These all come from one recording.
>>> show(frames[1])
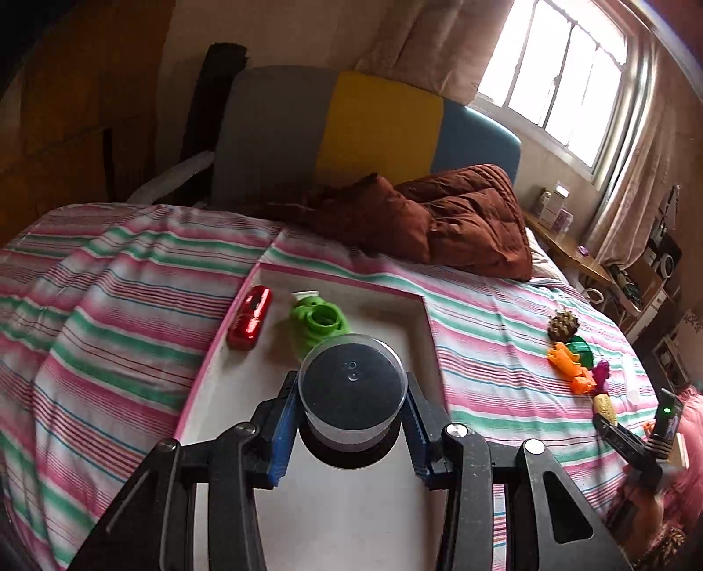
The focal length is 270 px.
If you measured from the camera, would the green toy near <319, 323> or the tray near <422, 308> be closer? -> green toy
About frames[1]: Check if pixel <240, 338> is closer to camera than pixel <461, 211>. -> yes
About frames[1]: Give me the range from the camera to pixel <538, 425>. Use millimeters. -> 234
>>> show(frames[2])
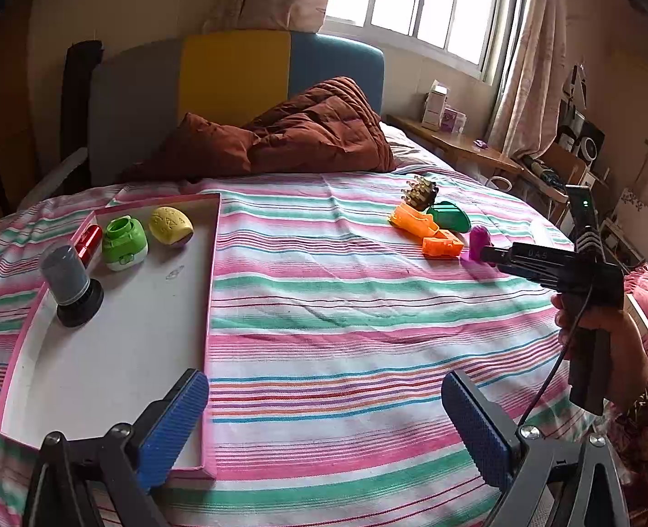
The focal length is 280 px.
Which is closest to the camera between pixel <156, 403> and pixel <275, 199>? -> pixel <156, 403>
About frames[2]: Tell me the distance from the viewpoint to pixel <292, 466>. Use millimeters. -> 134
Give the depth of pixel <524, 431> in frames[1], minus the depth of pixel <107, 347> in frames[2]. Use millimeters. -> 54
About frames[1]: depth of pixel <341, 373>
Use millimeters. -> 97
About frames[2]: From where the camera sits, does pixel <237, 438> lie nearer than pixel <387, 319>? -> yes
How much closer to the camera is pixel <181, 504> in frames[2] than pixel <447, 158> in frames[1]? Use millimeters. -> 691
